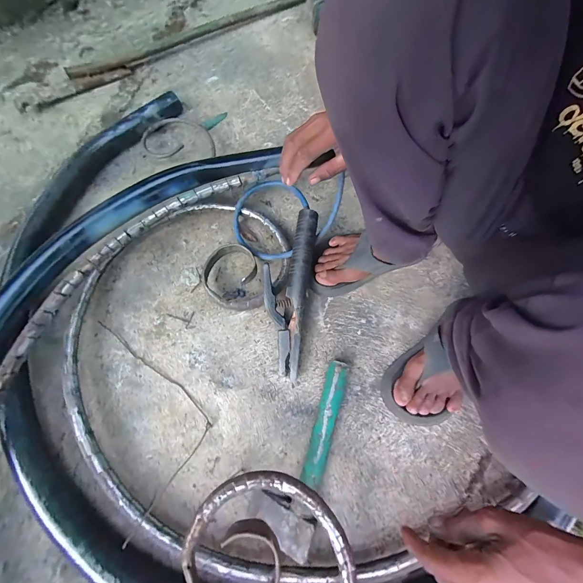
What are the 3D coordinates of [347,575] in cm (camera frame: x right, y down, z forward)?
(6.6, 33.4, 33.8)

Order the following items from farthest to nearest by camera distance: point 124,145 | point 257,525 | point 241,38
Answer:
1. point 241,38
2. point 124,145
3. point 257,525

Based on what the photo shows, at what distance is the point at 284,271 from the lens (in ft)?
1.681

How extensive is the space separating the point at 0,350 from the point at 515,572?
25.24 inches

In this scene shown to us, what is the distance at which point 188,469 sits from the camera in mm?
432

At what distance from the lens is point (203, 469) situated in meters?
0.433

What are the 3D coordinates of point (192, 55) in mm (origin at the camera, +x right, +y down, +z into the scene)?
(-252, -601, 736)

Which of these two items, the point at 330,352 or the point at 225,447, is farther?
the point at 330,352

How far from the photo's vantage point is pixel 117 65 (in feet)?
2.255

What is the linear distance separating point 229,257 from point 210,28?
67.6cm

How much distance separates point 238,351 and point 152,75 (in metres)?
0.714

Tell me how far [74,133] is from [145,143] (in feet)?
0.571

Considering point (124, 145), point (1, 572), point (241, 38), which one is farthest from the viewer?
point (241, 38)

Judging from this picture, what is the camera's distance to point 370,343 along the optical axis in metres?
0.504

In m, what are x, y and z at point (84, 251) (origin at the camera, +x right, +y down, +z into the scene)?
(-0.330, -0.064, 0.460)

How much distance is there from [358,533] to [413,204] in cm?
44.9

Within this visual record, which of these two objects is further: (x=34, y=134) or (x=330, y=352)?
(x=34, y=134)

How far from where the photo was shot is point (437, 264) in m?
0.562

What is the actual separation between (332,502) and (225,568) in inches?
6.32

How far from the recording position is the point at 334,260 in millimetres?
511

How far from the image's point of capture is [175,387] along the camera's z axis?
1.538 feet

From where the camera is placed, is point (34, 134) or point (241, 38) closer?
point (34, 134)

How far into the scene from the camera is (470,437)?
0.457 metres
